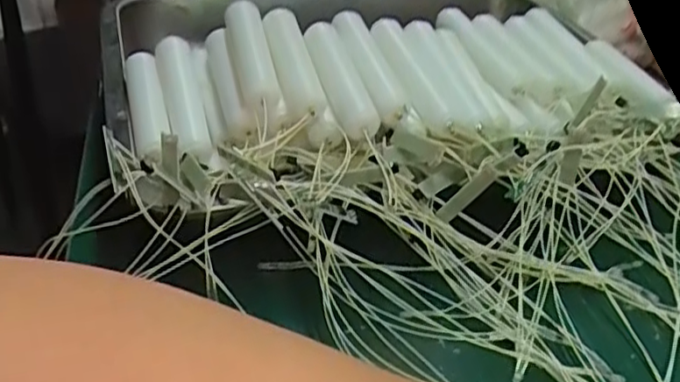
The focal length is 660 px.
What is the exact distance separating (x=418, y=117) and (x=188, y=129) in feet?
0.416

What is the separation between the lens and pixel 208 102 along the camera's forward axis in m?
0.401

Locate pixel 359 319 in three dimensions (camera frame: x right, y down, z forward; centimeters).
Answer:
(0.9, 6.0, 31.0)

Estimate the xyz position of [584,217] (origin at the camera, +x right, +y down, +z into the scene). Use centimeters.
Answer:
(12.8, 1.4, 34.5)

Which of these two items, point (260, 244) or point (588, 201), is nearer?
point (260, 244)

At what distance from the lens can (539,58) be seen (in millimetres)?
435

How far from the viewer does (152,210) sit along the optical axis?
0.297 m

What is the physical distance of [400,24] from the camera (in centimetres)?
39.9

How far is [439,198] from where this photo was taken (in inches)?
12.75

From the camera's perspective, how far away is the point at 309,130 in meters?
0.325

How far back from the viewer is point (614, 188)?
0.354m

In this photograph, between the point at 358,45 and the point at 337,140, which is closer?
the point at 337,140

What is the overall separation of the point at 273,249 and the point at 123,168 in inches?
3.18

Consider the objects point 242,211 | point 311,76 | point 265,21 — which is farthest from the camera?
point 265,21

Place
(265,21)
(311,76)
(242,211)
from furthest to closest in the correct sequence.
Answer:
(265,21) > (311,76) > (242,211)

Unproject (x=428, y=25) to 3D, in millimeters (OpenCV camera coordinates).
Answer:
(55, -103, 410)

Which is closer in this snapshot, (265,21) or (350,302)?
(350,302)

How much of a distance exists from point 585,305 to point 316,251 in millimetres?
144

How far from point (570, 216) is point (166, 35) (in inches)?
10.04

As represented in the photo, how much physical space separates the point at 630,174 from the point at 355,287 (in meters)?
0.165

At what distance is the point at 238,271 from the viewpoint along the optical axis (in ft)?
1.050

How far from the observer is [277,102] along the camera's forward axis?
33.0cm
